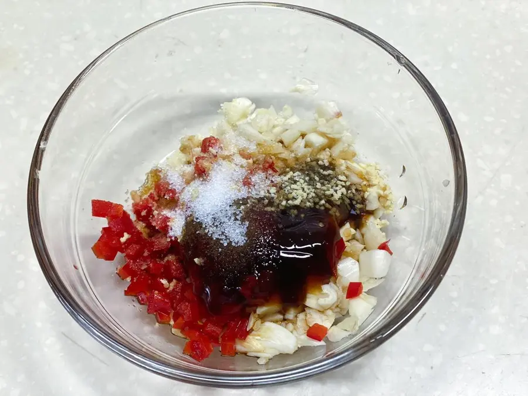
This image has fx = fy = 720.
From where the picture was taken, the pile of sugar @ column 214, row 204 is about 0.25 meters away.
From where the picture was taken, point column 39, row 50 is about 0.31 meters away.
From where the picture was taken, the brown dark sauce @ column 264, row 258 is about 0.24 meters away.
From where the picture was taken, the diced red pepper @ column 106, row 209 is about 0.26 meters away.
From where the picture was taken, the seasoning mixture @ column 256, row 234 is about 0.24 meters away.
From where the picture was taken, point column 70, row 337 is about 0.25 meters away.
